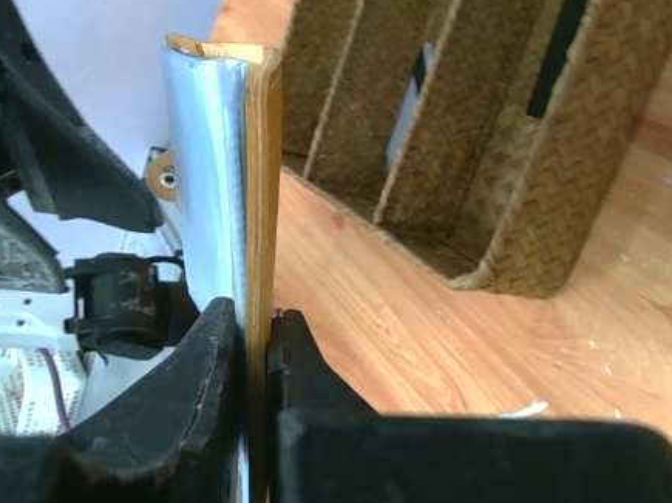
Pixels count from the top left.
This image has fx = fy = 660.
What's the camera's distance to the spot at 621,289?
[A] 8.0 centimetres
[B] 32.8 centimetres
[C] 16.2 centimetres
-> B
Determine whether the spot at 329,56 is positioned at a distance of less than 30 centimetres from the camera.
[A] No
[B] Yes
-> A
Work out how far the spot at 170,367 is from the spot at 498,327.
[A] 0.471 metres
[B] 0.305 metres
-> B
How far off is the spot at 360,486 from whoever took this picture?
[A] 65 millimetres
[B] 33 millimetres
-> B
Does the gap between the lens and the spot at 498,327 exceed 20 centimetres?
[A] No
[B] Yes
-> B
